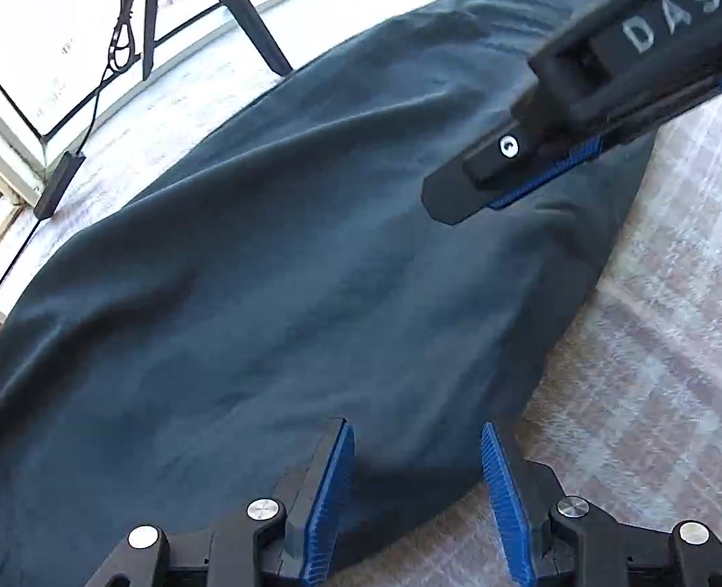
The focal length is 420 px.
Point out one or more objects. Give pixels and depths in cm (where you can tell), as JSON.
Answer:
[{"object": "black adapter", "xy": [58, 184]}, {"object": "dark blue-grey garment", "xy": [237, 282], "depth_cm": 18.1}]

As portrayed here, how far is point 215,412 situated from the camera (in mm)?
157

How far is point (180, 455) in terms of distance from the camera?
0.151 meters

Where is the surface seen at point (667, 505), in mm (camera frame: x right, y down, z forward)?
(117, 82, 112)

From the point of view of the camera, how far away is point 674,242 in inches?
6.31

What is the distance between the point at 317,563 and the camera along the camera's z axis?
6.6 cm

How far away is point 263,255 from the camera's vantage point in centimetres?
18.4

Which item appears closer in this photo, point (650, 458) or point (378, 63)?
point (650, 458)

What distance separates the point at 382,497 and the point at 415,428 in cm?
2.7

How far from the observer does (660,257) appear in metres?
0.159

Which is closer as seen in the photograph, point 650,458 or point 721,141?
point 650,458

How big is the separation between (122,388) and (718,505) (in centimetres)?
26.7

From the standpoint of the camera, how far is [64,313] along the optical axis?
174 mm

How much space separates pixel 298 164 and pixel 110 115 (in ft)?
0.930

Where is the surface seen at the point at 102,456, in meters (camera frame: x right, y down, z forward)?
(-0.123, 0.071, 0.154)

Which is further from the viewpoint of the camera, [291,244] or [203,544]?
[291,244]

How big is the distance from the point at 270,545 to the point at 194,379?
0.112 meters

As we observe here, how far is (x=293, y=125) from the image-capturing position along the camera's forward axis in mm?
212
